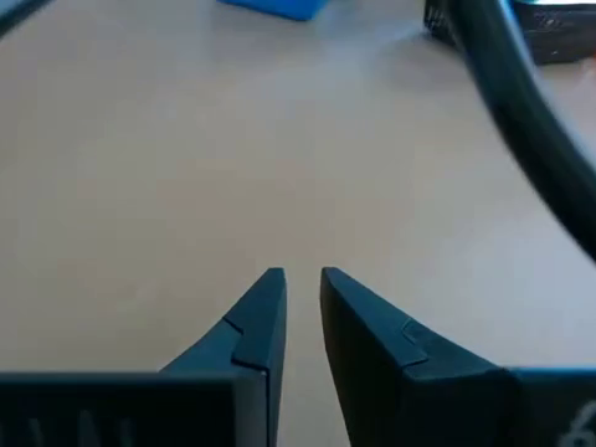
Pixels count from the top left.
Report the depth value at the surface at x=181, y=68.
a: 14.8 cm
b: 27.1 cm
b
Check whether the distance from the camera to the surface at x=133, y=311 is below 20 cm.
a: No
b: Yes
b
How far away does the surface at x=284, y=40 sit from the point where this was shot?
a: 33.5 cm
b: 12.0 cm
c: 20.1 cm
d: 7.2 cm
a
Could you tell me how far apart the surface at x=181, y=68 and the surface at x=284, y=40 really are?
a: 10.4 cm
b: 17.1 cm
a
